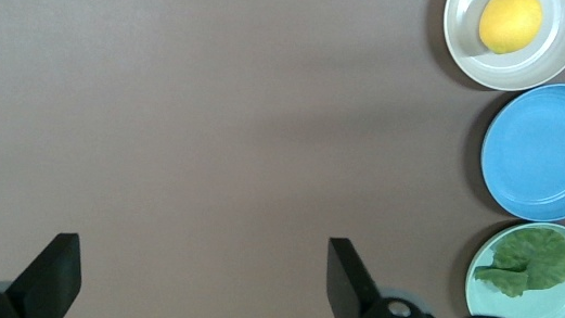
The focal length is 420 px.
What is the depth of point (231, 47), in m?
0.567
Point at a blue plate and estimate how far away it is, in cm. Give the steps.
Location: (527, 156)
Edges: (528, 92), (528, 219)
Size in pixels = 219 - 92 = 127 px
Real size ≈ 18.2 cm
Depth = focal length × real size / size in pixels = 420 × 18.2 / 127 = 60.2 cm
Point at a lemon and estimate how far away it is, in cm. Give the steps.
Location: (513, 15)
Edges: (490, 1), (531, 41)
Size in pixels = √((531 - 490)² + (41 - 1)²) = 57 px
Real size ≈ 7.0 cm
Depth = focal length × real size / size in pixels = 420 × 7.0 / 57 = 51.6 cm
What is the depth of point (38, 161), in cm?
58.0
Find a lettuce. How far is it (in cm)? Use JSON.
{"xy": [533, 256], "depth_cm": 61.0}
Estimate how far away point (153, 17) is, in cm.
55.8
